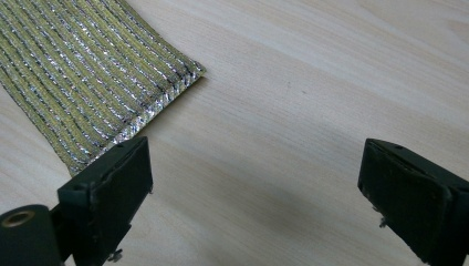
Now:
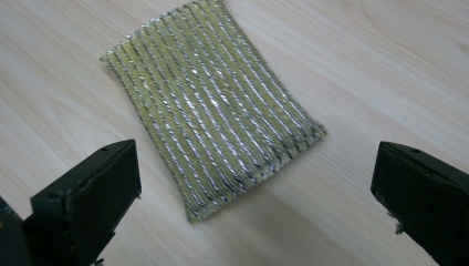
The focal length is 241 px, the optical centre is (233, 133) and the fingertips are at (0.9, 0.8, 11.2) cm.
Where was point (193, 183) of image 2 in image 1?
[67, 142]
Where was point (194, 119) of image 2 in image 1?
[58, 76]
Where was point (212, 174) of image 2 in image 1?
[86, 128]
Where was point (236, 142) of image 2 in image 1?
[105, 91]
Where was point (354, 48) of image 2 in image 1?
out of view
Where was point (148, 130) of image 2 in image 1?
[14, 97]
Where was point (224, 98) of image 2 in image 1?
[87, 50]
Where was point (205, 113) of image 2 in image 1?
[69, 68]
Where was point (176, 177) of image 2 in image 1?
[50, 140]
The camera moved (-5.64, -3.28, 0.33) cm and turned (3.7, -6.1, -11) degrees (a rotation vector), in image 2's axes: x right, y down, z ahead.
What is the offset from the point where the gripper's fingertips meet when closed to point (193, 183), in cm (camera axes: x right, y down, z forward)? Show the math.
Match in image 1: (67, 142)
Lens distortion: small
Corrected for the turn = (67, 142) rotated by (-3.7, 6.1, 11) degrees = (102, 129)
Disparity in x = 102 - 193 = -91 px
Pixels from centre = 102 - 233 = -131 px
Depth = (focal length * move right - pixels from centre * move ahead) / disparity = (241 * (-5.64) - (-131) * 0.33) / (-91) = (-1359.24 - (-43.23)) / (-91) = -1316.01 / (-91) = 14.5 cm
Right of the camera = (x - centre x) * depth / focal length = (193 - 233) * 14.5 / 241 = -2.4 cm
Down from the camera = (y - centre y) * depth / focal length = (183 - 133) * 14.5 / 241 = 3.0 cm
Offset = (right, down, depth) - fingertips = (-2.4, 3.0, 14.5) - (0.9, 0.8, 11.2) = (-3.3, 2.2, 3.3) cm
Would closing now pinch that exact spot? no
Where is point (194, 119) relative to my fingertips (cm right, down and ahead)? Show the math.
Match in image 1: (58, 76)
Lens distortion: small
Corrected for the turn = (58, 76) rotated by (-3.7, 6.1, 11) degrees = (108, 68)
Disparity in x = 108 - 194 = -86 px
Pixels from centre = 108 - 233 = -125 px
Depth = (focal length * move right - pixels from centre * move ahead) / disparity = (241 * (-5.64) - (-125) * 0.33) / (-86) = (-1359.24 - (-41.25)) / (-86) = -1317.99 / (-86) = 15.3 cm
Right of the camera = (x - centre x) * depth / focal length = (194 - 233) * 15.3 / 241 = -2.5 cm
Down from the camera = (y - centre y) * depth / focal length = (119 - 133) * 15.3 / 241 = -0.9 cm
Offset = (right, down, depth) - fingertips = (-2.5, -0.9, 15.3) - (0.9, 0.8, 11.2) = (-3.4, -1.7, 4.1) cm
Would closing now pinch that exact spot? no
